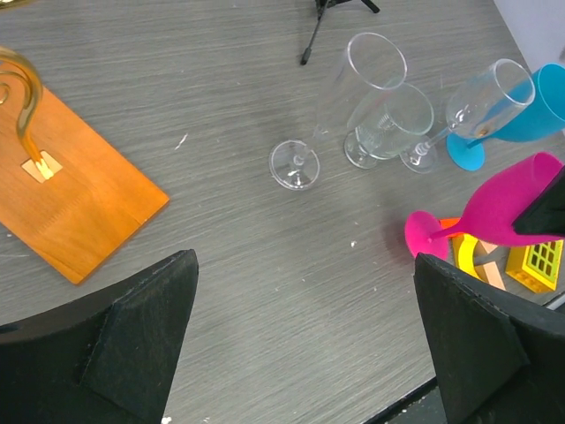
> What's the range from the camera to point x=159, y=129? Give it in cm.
44.9 cm
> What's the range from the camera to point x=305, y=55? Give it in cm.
53.1 cm
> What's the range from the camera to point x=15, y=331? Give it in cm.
7.8 cm
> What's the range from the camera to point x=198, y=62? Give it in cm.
48.9 cm
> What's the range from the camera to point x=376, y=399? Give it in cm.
42.9 cm
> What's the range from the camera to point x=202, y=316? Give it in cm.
40.4 cm
